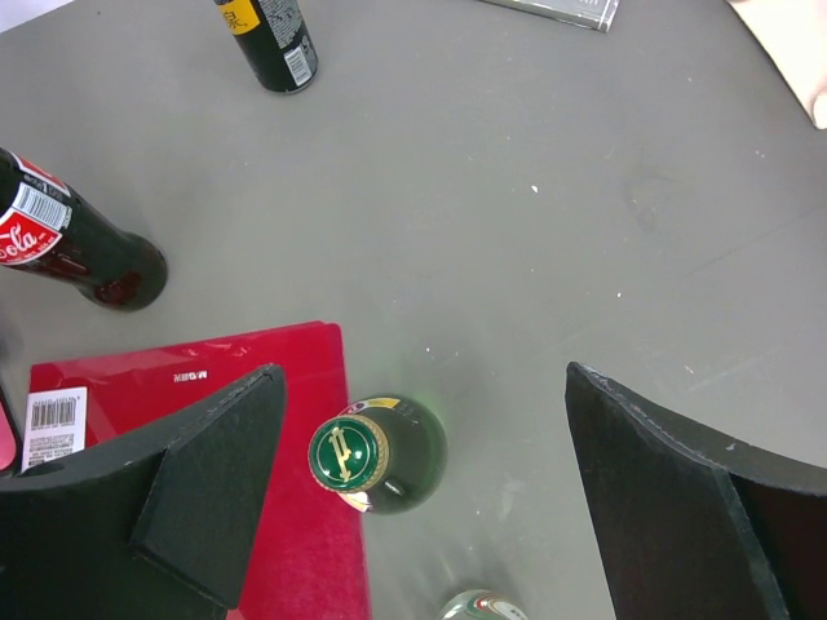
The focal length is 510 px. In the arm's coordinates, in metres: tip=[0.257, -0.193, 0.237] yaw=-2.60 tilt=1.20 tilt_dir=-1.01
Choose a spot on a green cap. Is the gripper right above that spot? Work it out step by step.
Green cap: pixel (349, 446)
Spot straight below the gripper: (442, 435)
Offset right in the picture: about -0.027 m
Offset up in the picture: about -0.018 m
Picture right, in the arm's axes = (cos(yaw), sin(yaw)) = (cos(-2.60), sin(-2.60)) = (-0.857, -0.516)
Picture up, in the arm's axes = (-sin(yaw), cos(yaw)) = (0.516, -0.857)
Move = offset right * picture right + offset up * picture up = -0.027 * (-0.857, -0.516) + (-0.018) * (0.516, -0.857) = (0.014, 0.029) m
Goal = tip + move = (0.257, -0.193) + (0.014, 0.029) = (0.271, -0.164) m
Length of the move = sqrt(0.014^2 + 0.029^2) = 0.032 m
Lined up (within 0.02 m)? 0.032 >= 0.02, so no
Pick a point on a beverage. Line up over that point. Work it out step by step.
Beverage: pixel (56, 238)
Spot straight below the gripper: (442, 435)
Offset right in the picture: about -0.222 m
Offset up in the picture: about 0.103 m
Picture right, in the arm's axes = (cos(yaw), sin(yaw)) = (cos(-2.60), sin(-2.60)) = (-0.857, -0.516)
Picture up, in the arm's axes = (-sin(yaw), cos(yaw)) = (0.516, -0.857)
Move = offset right * picture right + offset up * picture up = -0.222 * (-0.857, -0.516) + 0.103 * (0.516, -0.857) = (0.243, 0.026) m
Goal = tip + move = (0.257, -0.193) + (0.243, 0.026) = (0.500, -0.167) m
Length of the move = sqrt(0.243^2 + 0.026^2) = 0.244 m
Lined up to begin with (within 0.02 m)? 0.244 >= 0.02, so no
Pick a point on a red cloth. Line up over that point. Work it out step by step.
Red cloth: pixel (305, 575)
Spot straight below the gripper: (442, 435)
Offset right in the picture: about -0.093 m
Offset up in the picture: about -0.090 m
Picture right, in the arm's axes = (cos(yaw), sin(yaw)) = (cos(-2.60), sin(-2.60)) = (-0.857, -0.516)
Picture up, in the arm's axes = (-sin(yaw), cos(yaw)) = (0.516, -0.857)
Move = offset right * picture right + offset up * picture up = -0.093 * (-0.857, -0.516) + (-0.090) * (0.516, -0.857) = (0.033, 0.125) m
Goal = tip + move = (0.257, -0.193) + (0.033, 0.125) = (0.290, -0.068) m
Length of the move = sqrt(0.033^2 + 0.125^2) = 0.129 m
Lined up to begin with (within 0.02 m)? 0.129 >= 0.02, so no
